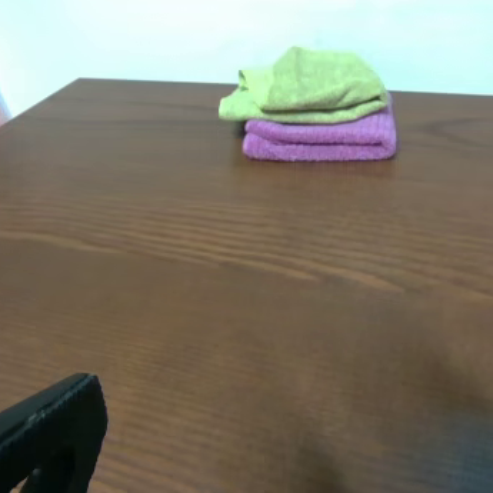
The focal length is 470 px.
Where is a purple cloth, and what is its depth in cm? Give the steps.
Position in the image: (359, 140)
Endpoints: (243, 146), (395, 132)
Size in the image = √((395 - 243)² + (146 - 132)²) = 153 px
True size ≈ 14.8 cm
Distance from the camera = focal length × true size / size in the image = 470 × 14.8 / 153 = 45.5 cm
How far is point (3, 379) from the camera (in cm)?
28.1
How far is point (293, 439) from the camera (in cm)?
24.4
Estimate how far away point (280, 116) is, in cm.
45.2
